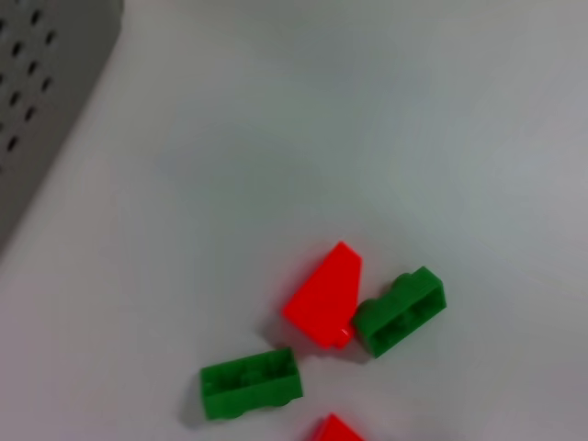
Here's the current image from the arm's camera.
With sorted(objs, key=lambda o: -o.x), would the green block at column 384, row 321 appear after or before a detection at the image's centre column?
before
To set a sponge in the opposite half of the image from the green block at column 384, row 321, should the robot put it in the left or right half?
left
